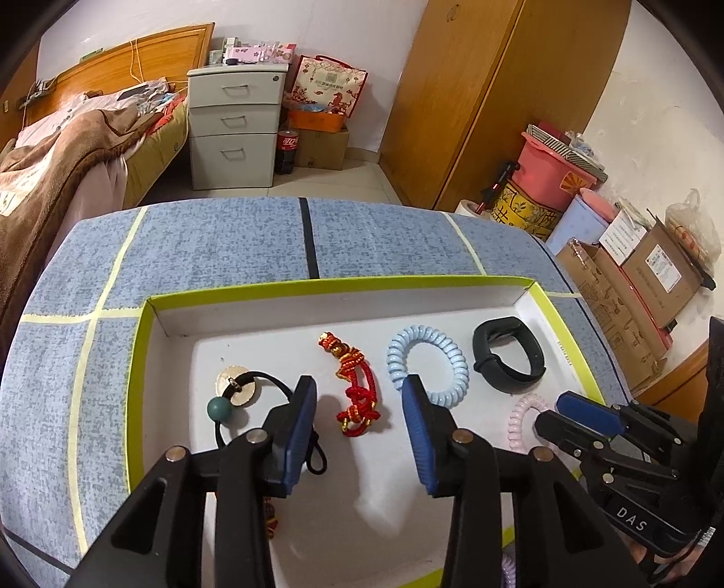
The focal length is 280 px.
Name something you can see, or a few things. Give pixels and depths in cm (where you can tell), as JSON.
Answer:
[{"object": "blue-grey tablecloth", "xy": [217, 239], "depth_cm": 18.6}, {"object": "black wristband", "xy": [508, 355]}, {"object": "shallow white tray", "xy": [344, 301], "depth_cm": 15.6}, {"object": "red knotted cord bracelet", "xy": [357, 389]}, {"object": "light blue coil band", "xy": [428, 367]}, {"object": "pale disc", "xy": [245, 393], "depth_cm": 12.5}]

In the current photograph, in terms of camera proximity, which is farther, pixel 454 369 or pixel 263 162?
pixel 263 162

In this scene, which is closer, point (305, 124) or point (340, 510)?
point (340, 510)

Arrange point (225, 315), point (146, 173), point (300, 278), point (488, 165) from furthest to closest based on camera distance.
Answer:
point (488, 165) → point (146, 173) → point (300, 278) → point (225, 315)

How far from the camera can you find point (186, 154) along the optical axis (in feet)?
2.99

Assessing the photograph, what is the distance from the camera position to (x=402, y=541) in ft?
0.32

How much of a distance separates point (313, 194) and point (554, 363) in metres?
1.22

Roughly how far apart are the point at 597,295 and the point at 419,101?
42.75 inches

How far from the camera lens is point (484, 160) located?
82.0 cm

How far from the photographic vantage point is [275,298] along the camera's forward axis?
13.9cm

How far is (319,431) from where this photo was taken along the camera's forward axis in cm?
12.5

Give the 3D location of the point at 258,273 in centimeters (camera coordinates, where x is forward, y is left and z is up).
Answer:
(17.6, 6.6, 2.5)

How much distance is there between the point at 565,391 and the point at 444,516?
0.14 metres

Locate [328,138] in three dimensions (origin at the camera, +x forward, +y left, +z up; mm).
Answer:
(1209, 149, 877)

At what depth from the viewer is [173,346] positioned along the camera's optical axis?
129 millimetres

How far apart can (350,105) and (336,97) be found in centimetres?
8.5

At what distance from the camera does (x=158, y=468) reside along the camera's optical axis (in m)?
0.05

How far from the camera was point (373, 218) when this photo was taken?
24.1 centimetres
